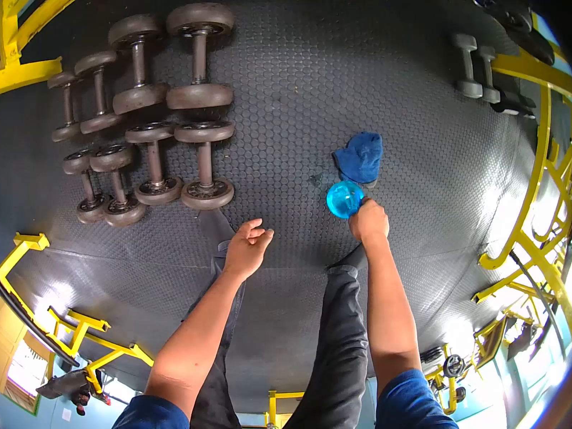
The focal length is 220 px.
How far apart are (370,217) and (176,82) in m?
0.556

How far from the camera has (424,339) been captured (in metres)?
1.709

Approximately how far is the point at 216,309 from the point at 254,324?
808mm

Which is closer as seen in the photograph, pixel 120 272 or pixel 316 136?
pixel 316 136

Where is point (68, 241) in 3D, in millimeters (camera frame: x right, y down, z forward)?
(-1069, 149, 681)

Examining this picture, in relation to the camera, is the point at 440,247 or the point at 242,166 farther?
the point at 440,247

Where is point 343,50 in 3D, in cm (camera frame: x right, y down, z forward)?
(16.0, -41.7, 43.9)

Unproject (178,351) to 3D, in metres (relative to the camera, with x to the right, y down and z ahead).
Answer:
(-0.143, 0.193, 0.236)

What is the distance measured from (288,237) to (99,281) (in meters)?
1.058

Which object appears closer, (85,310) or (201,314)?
(201,314)

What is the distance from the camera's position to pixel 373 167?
1.861ft

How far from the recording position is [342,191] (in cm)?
56.1

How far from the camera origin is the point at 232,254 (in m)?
0.376

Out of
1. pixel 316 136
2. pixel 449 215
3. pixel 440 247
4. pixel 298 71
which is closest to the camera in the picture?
pixel 298 71

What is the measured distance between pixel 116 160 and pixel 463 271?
178.8 cm

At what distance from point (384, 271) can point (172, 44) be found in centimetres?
69.0

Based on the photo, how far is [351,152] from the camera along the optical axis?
1.856 ft

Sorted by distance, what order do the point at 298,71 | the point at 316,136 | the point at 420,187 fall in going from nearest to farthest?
the point at 298,71 → the point at 316,136 → the point at 420,187

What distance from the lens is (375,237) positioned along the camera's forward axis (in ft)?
1.204

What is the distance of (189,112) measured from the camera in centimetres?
49.4

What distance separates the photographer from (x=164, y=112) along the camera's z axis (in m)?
0.498

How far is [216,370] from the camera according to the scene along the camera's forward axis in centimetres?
34.6

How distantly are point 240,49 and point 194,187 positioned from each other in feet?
1.228
